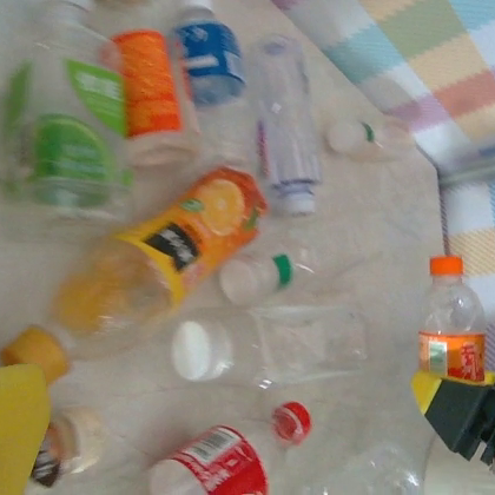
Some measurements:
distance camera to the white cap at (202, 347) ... 28.7 cm
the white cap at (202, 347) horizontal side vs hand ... left
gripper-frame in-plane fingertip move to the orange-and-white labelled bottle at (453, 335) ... 16.0 cm to the right, then 20.7 cm down
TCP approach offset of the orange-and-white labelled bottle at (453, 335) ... 25.6 cm
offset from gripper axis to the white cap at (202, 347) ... 4.6 cm to the left, then 12.8 cm down
